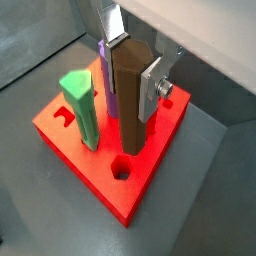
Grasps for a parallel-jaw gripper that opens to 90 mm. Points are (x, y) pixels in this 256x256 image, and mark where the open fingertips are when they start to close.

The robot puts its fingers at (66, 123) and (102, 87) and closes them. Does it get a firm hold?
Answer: Yes

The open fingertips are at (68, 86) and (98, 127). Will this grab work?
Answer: Yes

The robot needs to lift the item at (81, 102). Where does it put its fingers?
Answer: [[59, 112], [103, 95]]

